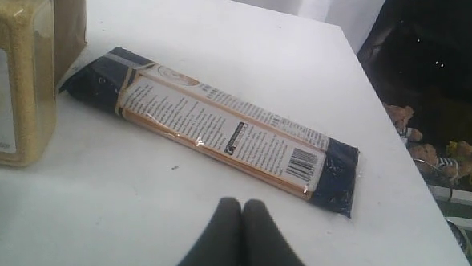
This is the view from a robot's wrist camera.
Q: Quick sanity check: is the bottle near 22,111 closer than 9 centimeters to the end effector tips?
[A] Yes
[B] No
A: [B]
